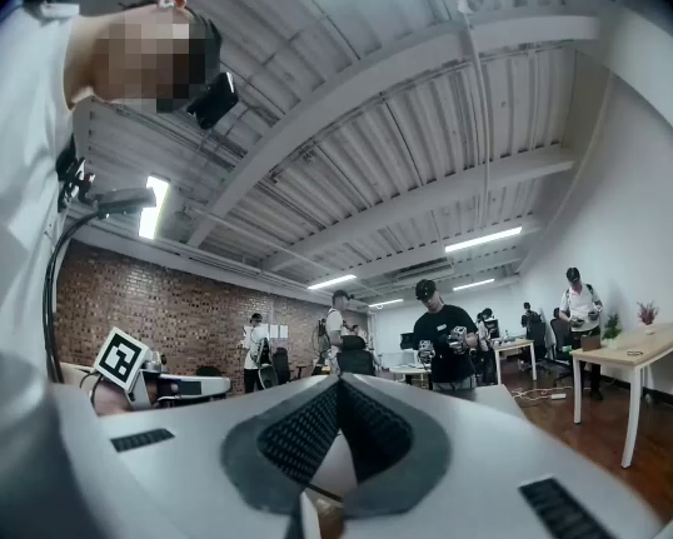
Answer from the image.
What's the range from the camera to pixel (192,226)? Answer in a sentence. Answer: The camera is separated from pixel (192,226) by 266.9 cm.
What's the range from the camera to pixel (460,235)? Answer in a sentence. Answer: The camera is separated from pixel (460,235) by 332.7 cm.
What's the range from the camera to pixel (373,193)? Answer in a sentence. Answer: The camera is separated from pixel (373,193) by 243.0 cm.
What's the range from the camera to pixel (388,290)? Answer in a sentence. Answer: The camera is separated from pixel (388,290) by 533.5 cm.
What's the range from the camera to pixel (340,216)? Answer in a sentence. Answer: The camera is separated from pixel (340,216) by 287.4 cm.
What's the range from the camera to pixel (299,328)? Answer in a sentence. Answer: The camera is separated from pixel (299,328) by 473.6 cm.
